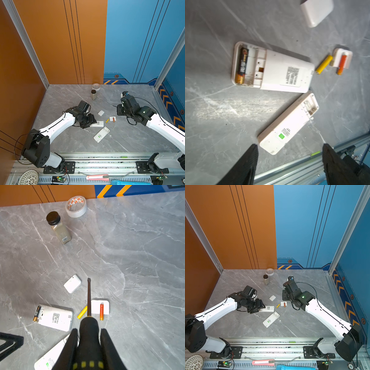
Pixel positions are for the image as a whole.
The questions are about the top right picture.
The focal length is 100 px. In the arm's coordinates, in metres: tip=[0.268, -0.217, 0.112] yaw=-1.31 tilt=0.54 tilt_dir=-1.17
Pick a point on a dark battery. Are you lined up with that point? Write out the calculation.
Dark battery: at (241, 65)
Where the gripper would land: (259, 102)
Offset right in the picture ≈ -0.019 m
Offset up in the picture ≈ 0.060 m
Picture right, in the arm's axes = (cos(yaw), sin(yaw)) = (cos(-1.31), sin(-1.31)) = (0.258, -0.966)
Picture up, in the arm's axes = (-sin(yaw), cos(yaw)) = (0.966, 0.258)
Move = offset right · picture right + offset up · picture up = -0.019 · (0.258, -0.966) + 0.060 · (0.966, 0.258) = (0.053, 0.034) m
Goal = tip + move = (0.268, -0.217) + (0.053, 0.034) = (0.321, -0.183) m
Distance to move = √(0.053² + 0.034²) = 0.063 m
Lined up (within 0.02 m)? 0.063 ≥ 0.02, so no
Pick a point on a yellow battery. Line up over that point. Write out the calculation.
Yellow battery: at (324, 64)
Where the gripper would land: (259, 102)
Offset right in the picture ≈ 0.132 m
Offset up in the picture ≈ 0.050 m
Picture right, in the arm's axes = (cos(yaw), sin(yaw)) = (cos(-1.31), sin(-1.31)) = (0.258, -0.966)
Picture up, in the arm's axes = (-sin(yaw), cos(yaw)) = (0.966, 0.258)
Move = offset right · picture right + offset up · picture up = 0.132 · (0.258, -0.966) + 0.050 · (0.966, 0.258) = (0.082, -0.115) m
Goal = tip + move = (0.268, -0.217) + (0.082, -0.115) = (0.350, -0.332) m
Distance to move = √(0.082² + (-0.115)²) = 0.141 m
Lined up already (within 0.02 m)? 0.141 ≥ 0.02, so no
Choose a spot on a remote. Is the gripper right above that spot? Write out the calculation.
Remote: at (274, 70)
Where the gripper would land: (259, 102)
Offset right in the picture ≈ 0.023 m
Offset up in the picture ≈ 0.051 m
Picture right, in the arm's axes = (cos(yaw), sin(yaw)) = (cos(-1.31), sin(-1.31)) = (0.258, -0.966)
Picture up, in the arm's axes = (-sin(yaw), cos(yaw)) = (0.966, 0.258)
Move = offset right · picture right + offset up · picture up = 0.023 · (0.258, -0.966) + 0.051 · (0.966, 0.258) = (0.055, -0.009) m
Goal = tip + move = (0.268, -0.217) + (0.055, -0.009) = (0.323, -0.226) m
Distance to move = √(0.055² + (-0.009)²) = 0.056 m
Lined up (within 0.02 m)? 0.056 ≥ 0.02, so no
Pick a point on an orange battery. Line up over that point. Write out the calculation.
Orange battery: at (342, 64)
Where the gripper would land: (259, 102)
Offset right in the picture ≈ 0.190 m
Offset up in the picture ≈ 0.046 m
Picture right, in the arm's axes = (cos(yaw), sin(yaw)) = (cos(-1.31), sin(-1.31)) = (0.258, -0.966)
Picture up, in the arm's axes = (-sin(yaw), cos(yaw)) = (0.966, 0.258)
Move = offset right · picture right + offset up · picture up = 0.190 · (0.258, -0.966) + 0.046 · (0.966, 0.258) = (0.093, -0.172) m
Goal = tip + move = (0.268, -0.217) + (0.093, -0.172) = (0.361, -0.389) m
Distance to move = √(0.093² + (-0.172)²) = 0.196 m
Lined up already (within 0.02 m)? 0.196 ≥ 0.02, so no
